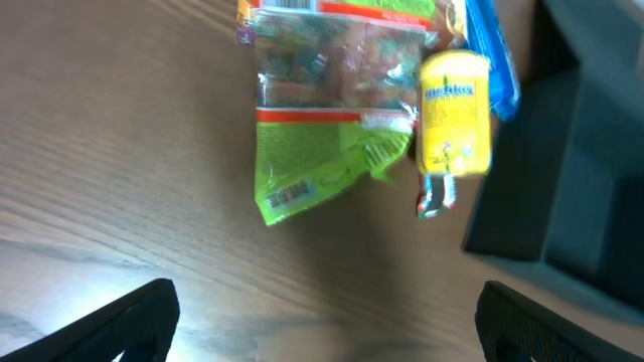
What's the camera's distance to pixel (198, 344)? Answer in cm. 23.8 centimetres
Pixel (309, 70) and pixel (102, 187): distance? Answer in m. 0.168 metres
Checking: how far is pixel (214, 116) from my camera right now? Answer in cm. 25.7 centimetres
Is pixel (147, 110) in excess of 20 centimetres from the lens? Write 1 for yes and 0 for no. 1
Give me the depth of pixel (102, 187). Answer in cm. 22.8 centimetres
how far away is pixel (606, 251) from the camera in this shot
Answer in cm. 37.6 centimetres
